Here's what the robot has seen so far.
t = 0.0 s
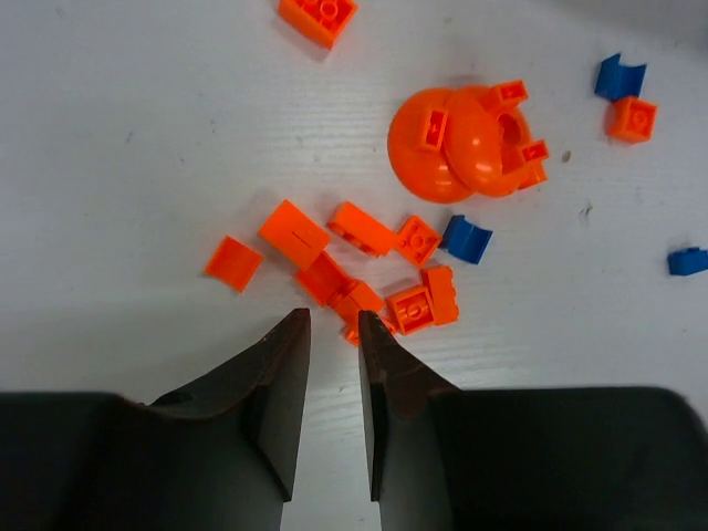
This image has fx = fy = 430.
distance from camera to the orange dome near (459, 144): 0.162 meters.
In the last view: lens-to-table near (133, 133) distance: 0.154 meters.
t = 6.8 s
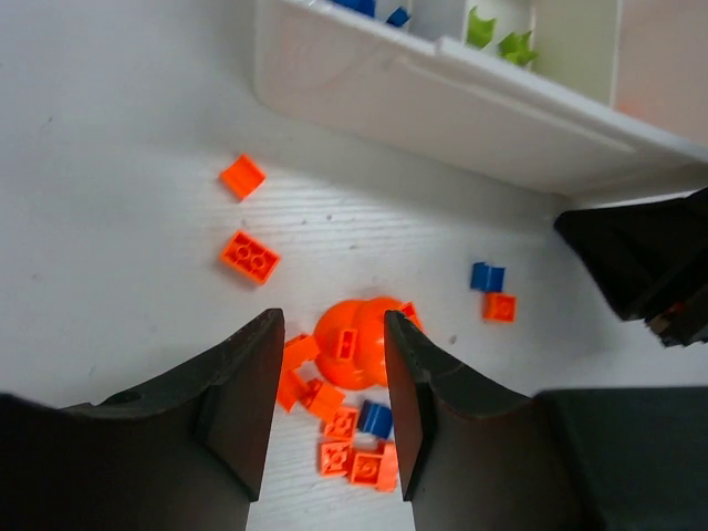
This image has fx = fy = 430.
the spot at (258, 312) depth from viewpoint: 0.210 meters.
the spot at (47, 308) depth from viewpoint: 0.180 meters.
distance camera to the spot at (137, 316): 0.191 meters.
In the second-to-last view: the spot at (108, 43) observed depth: 0.150 meters.
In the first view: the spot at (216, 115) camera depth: 0.160 meters.
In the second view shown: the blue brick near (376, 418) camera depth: 0.220 meters.
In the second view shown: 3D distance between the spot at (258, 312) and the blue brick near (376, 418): 0.081 meters.
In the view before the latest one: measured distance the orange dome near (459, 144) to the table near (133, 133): 0.119 meters.
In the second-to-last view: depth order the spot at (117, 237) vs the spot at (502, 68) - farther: The spot at (502, 68).
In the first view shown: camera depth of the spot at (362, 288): 0.163 meters.
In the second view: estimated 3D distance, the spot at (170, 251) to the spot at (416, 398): 0.154 meters.
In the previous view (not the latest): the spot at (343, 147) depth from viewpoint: 0.171 meters.
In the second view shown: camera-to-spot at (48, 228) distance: 0.182 meters.
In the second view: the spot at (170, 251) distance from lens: 0.198 meters.
